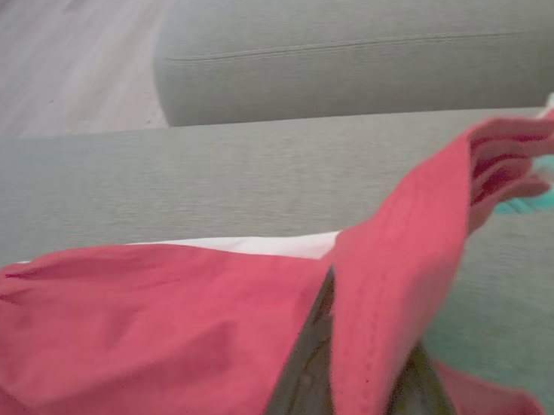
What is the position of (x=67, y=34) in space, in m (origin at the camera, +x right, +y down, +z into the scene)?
(-0.749, -0.628, 1.560)

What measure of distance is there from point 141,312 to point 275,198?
105mm

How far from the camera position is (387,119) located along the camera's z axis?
0.280m

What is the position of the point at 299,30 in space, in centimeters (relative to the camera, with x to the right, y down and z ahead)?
(2.7, -19.7, 43.2)

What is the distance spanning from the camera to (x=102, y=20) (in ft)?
5.031

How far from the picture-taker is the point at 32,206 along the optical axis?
0.339 meters

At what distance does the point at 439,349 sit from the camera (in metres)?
0.160

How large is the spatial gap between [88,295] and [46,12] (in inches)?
77.10

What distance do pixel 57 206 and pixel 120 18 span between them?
139.5 cm

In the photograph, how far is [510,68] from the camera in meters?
0.359

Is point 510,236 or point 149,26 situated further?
point 149,26

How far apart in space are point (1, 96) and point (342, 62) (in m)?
1.425

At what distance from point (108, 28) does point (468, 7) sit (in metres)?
1.409

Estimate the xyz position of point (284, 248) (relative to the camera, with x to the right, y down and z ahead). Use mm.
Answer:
(4, 22, 200)

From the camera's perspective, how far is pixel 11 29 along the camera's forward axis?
177.7 centimetres

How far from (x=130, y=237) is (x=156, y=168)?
69 millimetres

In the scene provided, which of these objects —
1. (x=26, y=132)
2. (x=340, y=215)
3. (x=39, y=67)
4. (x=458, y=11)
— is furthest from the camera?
(x=39, y=67)

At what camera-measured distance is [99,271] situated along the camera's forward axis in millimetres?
213

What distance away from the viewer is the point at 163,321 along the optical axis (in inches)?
7.24

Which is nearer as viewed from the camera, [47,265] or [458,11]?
[47,265]

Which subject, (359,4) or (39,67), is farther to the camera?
(39,67)

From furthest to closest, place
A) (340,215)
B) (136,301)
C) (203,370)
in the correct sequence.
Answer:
1. (340,215)
2. (136,301)
3. (203,370)

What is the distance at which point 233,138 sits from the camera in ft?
1.050
